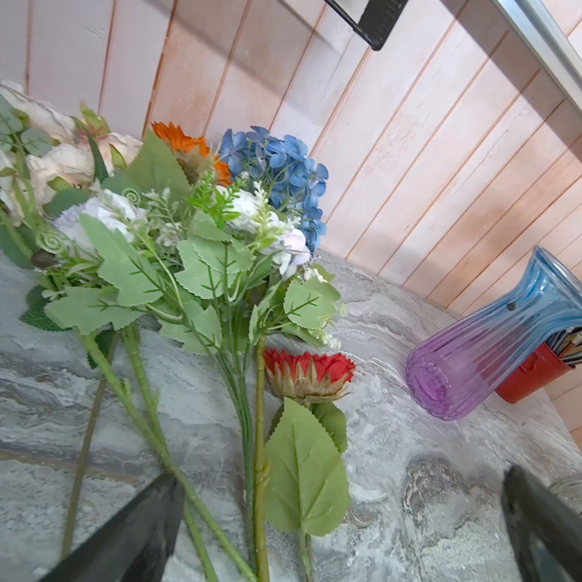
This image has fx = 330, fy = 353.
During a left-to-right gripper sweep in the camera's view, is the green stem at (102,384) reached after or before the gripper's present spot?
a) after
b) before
b
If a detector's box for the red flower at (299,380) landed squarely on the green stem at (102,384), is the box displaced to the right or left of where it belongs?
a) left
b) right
a
